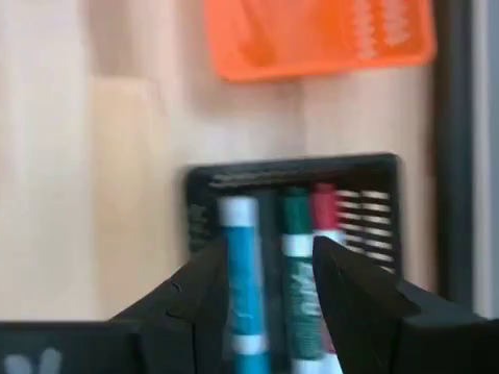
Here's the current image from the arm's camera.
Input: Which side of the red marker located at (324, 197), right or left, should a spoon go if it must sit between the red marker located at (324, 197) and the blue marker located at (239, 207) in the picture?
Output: left
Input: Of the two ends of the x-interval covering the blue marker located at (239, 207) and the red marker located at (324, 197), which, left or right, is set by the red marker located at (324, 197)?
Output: right
